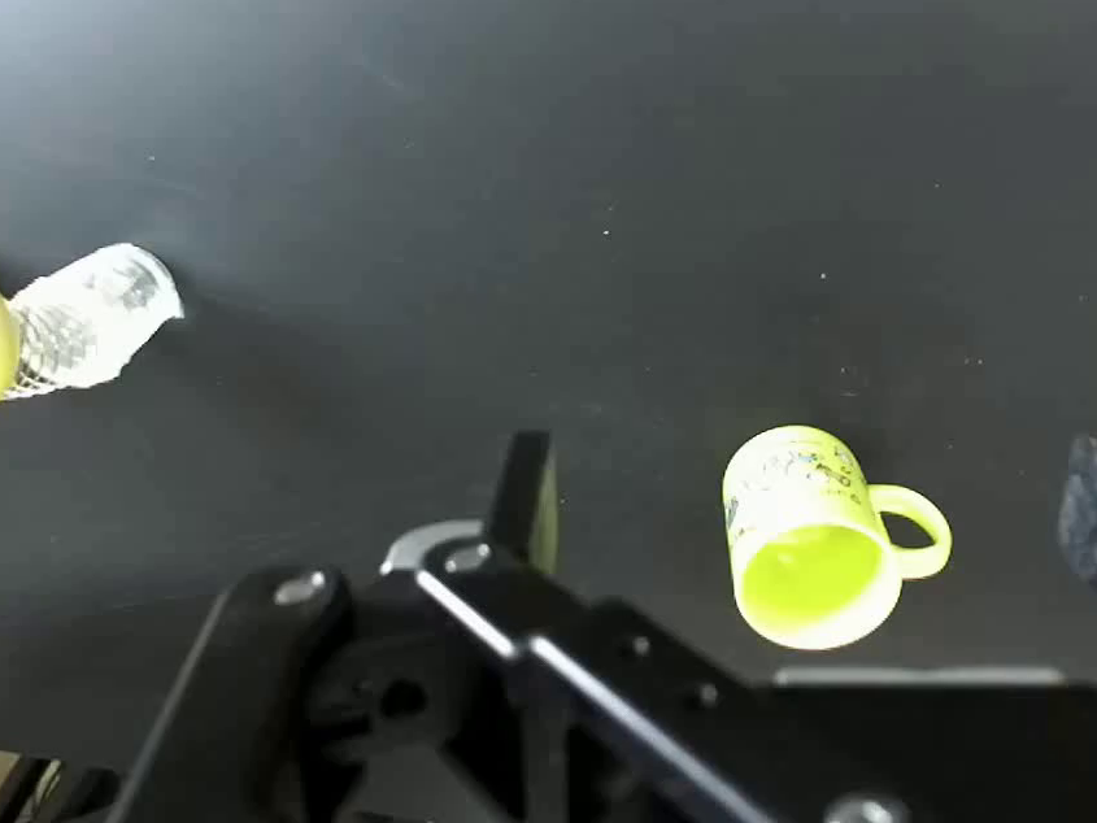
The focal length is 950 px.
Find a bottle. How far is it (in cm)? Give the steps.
Position in the image: (92, 312)
Edge pixels: (56, 271), (109, 381)
Size in the image = √((109 − 56)² + (381 − 271)²) = 122 px
Real size ≈ 5.8 cm
Depth = focal length × real size / size in the image = 950 × 5.8 / 122 = 45.2 cm
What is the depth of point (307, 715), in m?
0.095
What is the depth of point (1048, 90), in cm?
47.9
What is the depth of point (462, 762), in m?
0.112
